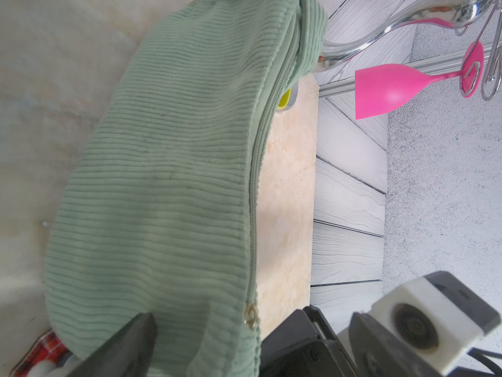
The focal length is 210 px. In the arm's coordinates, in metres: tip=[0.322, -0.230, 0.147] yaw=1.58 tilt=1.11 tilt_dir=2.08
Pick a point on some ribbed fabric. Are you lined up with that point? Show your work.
Ribbed fabric: pixel (250, 40)
Where the gripper would land if lowered straight down: (96, 269)
Gap right in the image ≈ 0.038 m
Gap up in the image ≈ 0.145 m
Image right, in the arm's axes = (cos(yaw), sin(yaw)) = (cos(1.58), sin(1.58)) = (-0.009, 1.000)
Image up, in the arm's axes = (-sin(yaw), cos(yaw)) = (-1.000, -0.009)
Move = gap right × image right + gap up × image up = 0.038 × (-0.009, 1.000) + 0.145 × (-1.000, -0.009) = (-0.145, 0.037) m
Target = tip + move = (0.322, -0.230) + (-0.145, 0.037) = (0.177, -0.193) m
Length of the move = √((-0.145)² + 0.037²) = 0.150 m
Lined up (within 0.02 m)? 0.150 ≥ 0.02, so no
